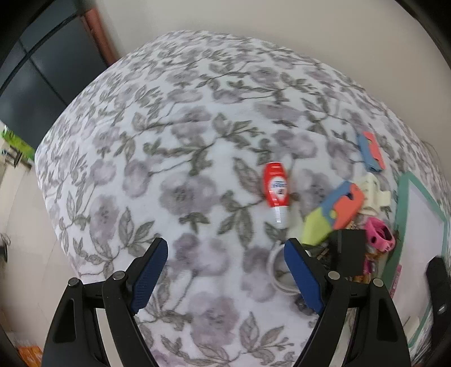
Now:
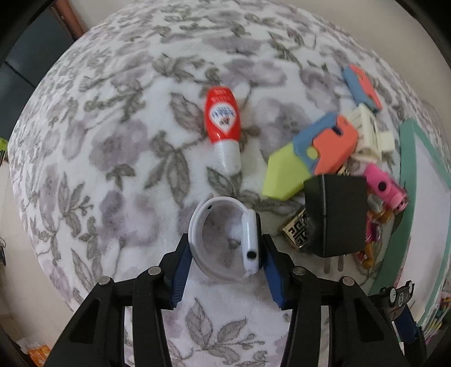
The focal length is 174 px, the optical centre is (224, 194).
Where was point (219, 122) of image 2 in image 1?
[276, 192]
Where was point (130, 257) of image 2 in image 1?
[201, 283]
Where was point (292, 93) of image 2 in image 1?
[321, 163]
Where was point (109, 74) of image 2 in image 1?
[167, 121]
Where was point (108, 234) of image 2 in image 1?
[181, 266]
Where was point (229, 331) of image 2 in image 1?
[271, 335]
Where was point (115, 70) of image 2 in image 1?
[173, 118]
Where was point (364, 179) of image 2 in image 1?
[364, 232]
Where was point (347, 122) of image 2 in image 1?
[357, 188]
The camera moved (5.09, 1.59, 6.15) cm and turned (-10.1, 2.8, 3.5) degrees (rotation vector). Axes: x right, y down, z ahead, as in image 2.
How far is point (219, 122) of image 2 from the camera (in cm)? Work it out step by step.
Same point in image 1: (276, 192)
Lens distortion: small
Without the rotation = (276, 192) rotated by (10.1, -2.8, -3.5) degrees = (267, 158)
Disparity in x = 267 - 219 = 48 px
Pixels from centre = 267 - 224 = 43 px
Depth = (focal length × move right - pixels from centre × move ahead) / disparity = (174 × 5.09 - 43 × 6.15) / 48 = (885.66 - 264.45) / 48 = 621.21 / 48 = 12.9 cm
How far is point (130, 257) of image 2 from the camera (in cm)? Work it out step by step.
Same point in image 1: (201, 283)
Lens distortion: too large to triangulate
Depth ≈ 12.5 cm
